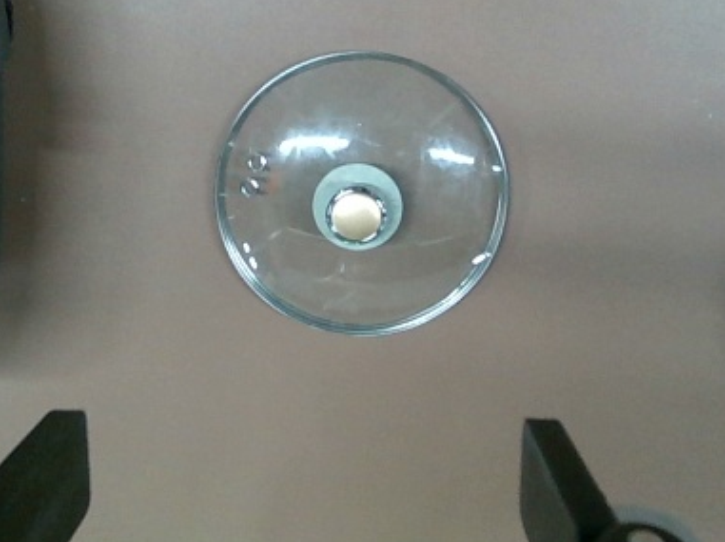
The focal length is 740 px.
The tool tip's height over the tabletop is forty-five centimetres.
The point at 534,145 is zero centimetres above the tabletop.
